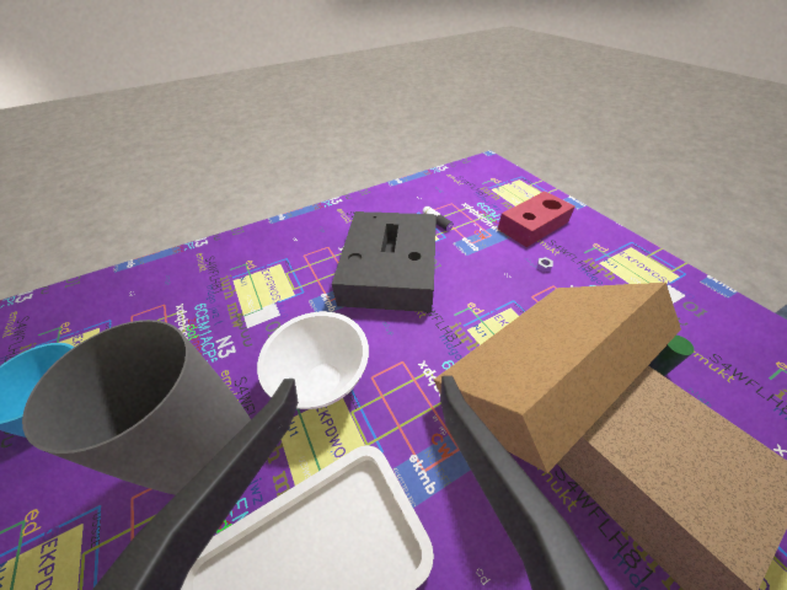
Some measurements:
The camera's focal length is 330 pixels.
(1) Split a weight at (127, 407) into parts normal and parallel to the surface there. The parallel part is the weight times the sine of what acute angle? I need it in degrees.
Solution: 88°.
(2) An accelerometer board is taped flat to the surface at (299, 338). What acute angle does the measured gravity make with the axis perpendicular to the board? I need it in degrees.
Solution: 61°.
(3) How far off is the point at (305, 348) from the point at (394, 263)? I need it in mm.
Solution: 129 millimetres.
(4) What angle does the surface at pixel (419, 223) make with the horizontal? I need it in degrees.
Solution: 0°.
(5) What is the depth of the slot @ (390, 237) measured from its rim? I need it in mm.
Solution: 26 millimetres.
